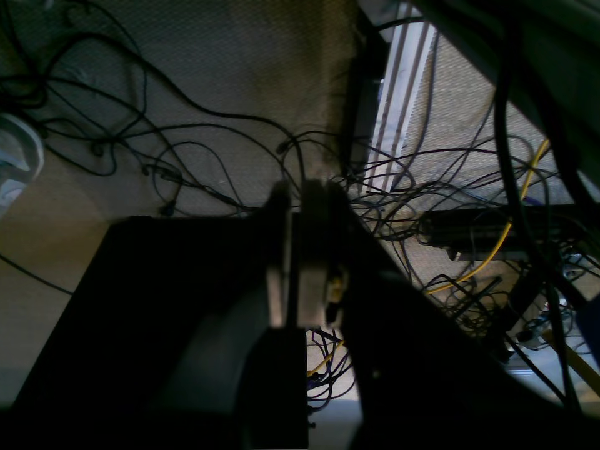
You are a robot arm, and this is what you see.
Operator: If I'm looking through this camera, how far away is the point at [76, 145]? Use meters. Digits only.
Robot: 0.711
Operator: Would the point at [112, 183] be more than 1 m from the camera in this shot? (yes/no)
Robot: no
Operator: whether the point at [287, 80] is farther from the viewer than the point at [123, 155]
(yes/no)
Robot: no
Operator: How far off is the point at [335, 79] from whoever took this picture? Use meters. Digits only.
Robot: 0.604
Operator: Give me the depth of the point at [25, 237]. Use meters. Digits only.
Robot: 0.896
